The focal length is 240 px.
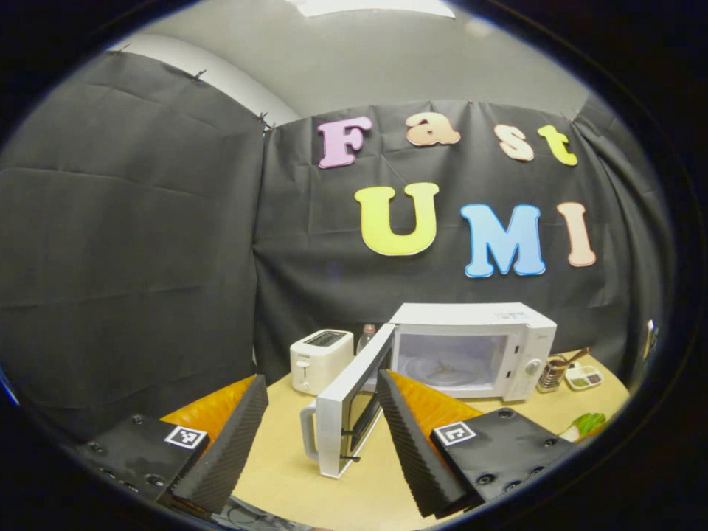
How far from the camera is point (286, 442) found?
357 millimetres

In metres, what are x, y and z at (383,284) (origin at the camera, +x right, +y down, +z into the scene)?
(0.117, 0.084, 0.931)

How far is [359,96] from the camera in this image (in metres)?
2.02

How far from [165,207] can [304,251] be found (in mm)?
617

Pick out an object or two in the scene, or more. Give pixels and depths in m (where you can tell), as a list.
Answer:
- bottle [367,335]
- white toaster [321,358]: 0.587 m
- white microwave [472,346]

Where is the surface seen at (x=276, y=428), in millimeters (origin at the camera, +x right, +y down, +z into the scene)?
(-164, 438, 407)

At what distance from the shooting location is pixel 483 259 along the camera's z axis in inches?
32.79

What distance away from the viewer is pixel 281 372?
1.07m

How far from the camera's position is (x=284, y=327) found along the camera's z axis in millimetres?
1048

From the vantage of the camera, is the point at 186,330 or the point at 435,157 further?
the point at 435,157

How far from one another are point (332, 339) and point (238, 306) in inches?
19.73

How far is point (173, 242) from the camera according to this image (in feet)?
2.15

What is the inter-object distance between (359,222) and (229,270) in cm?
60.0

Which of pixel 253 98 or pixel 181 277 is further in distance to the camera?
pixel 253 98

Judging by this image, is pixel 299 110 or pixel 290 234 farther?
pixel 299 110

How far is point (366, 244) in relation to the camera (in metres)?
0.95

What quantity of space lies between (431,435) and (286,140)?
146.6 centimetres

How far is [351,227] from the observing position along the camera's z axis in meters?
0.98
